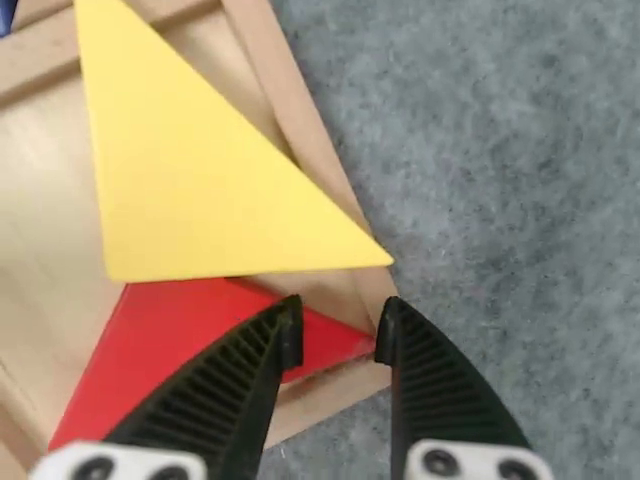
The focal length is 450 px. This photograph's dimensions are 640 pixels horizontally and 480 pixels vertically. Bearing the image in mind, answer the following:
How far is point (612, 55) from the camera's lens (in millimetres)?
132

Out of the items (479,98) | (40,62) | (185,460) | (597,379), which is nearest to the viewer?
(185,460)

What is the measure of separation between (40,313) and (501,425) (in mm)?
120

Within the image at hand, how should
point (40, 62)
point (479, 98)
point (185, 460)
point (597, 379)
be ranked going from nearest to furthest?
point (185, 460) → point (40, 62) → point (479, 98) → point (597, 379)

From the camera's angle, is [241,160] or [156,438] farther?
[241,160]

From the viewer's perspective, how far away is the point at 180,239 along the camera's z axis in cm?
11.5

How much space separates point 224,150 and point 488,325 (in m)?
0.096

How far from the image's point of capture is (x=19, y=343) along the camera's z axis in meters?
0.125

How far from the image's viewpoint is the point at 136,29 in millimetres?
104

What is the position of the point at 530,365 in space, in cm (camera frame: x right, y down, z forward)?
(6.6, 4.1, 14.8)

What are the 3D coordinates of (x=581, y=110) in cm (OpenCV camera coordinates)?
(7.5, -3.9, 13.4)

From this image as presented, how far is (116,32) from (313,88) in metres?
0.049

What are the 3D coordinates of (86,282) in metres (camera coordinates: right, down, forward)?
(-0.067, 0.012, 0.125)

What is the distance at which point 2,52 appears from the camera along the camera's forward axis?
0.347ft

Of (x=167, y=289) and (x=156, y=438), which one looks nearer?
(x=156, y=438)

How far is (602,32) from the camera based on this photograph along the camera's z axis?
0.427 ft

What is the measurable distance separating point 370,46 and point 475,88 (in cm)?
3.2

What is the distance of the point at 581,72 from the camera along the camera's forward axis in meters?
0.132

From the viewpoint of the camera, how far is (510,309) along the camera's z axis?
0.143 m

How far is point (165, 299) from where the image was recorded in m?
0.123

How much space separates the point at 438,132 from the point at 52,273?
0.114 meters

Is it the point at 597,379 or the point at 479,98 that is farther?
the point at 597,379

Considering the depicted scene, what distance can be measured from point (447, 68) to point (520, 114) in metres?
0.026
